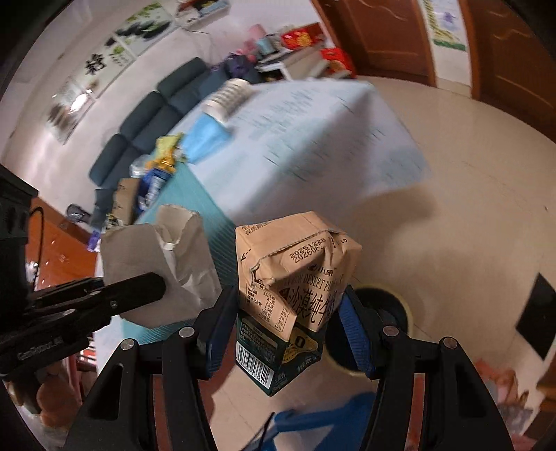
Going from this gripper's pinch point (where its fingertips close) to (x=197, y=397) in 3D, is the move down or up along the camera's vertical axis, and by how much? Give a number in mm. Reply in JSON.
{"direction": "down", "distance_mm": 17}

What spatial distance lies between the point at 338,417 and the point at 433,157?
1263 millimetres

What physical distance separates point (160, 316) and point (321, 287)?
12.1 cm

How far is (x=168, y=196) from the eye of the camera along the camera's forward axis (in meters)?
0.334

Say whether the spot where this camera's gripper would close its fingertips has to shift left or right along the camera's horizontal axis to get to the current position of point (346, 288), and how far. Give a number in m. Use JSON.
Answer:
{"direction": "right", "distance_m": 0.034}

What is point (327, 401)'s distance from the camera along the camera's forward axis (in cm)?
64.4

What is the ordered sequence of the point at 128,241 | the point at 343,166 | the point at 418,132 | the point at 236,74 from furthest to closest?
the point at 236,74
the point at 418,132
the point at 343,166
the point at 128,241

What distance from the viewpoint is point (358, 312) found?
9.3cm

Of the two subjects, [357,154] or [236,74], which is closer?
[357,154]

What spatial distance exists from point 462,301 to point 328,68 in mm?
2153

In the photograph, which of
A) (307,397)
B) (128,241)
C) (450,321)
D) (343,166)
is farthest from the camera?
(307,397)

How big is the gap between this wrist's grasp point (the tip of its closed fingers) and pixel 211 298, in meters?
0.068

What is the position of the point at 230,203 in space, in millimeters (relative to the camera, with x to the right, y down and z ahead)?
(-58, -40, 230)

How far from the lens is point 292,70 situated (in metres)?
1.474

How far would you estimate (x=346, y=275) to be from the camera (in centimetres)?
11.1

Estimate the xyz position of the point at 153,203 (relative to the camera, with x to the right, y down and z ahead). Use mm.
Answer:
(-255, -70, 357)

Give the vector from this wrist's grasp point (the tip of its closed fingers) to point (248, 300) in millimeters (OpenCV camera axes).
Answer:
(-20, -3, -18)

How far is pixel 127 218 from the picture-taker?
347mm

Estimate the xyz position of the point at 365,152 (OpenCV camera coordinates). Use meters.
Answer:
(0.122, -0.131, 0.285)

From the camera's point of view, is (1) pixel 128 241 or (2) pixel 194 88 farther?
(2) pixel 194 88

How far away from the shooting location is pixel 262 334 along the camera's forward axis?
0.106 metres

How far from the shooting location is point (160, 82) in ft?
5.003

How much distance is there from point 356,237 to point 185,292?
34.71 inches

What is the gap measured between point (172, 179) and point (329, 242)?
37.2cm

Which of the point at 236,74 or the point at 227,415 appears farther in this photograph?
the point at 236,74

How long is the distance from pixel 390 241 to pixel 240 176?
0.791 metres

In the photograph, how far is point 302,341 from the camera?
0.368 ft
